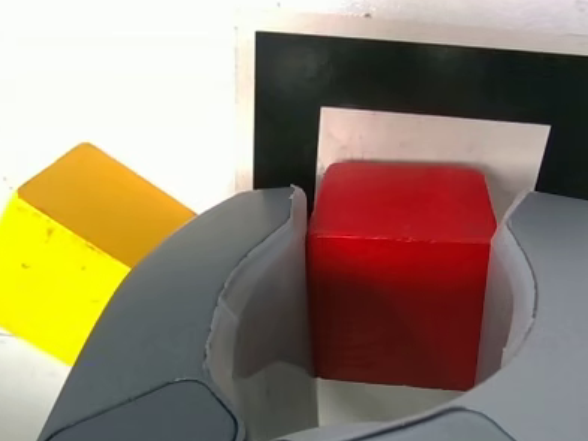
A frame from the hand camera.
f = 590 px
Query: depth from camera for the spot at (487,54)
[mm]
Result: 149 millimetres.
Query: Is it more than 70 millimetres from the camera to the spot at (142,15)?
Result: Yes.
Query: Tell me the distance from the viewpoint to the yellow cube at (66,248). [mm]
Result: 141 millimetres.
Query: From the viewpoint of this shot, is the red cube at (401,269) under 60 millimetres away?
Result: No.
Query: Give me the range from the camera to the spot at (17,323). [mm]
Result: 152 millimetres.
Query: How far into the scene is the spot at (487,78), counting from the camera, in mm?
Result: 151 millimetres.
Query: Between the red cube at (401,269) and the spot at (17,323), how far is it, in mm?
Result: 102 millimetres.
Query: Is the camera more than 300 millimetres away from the spot at (389,36)?
Result: No.
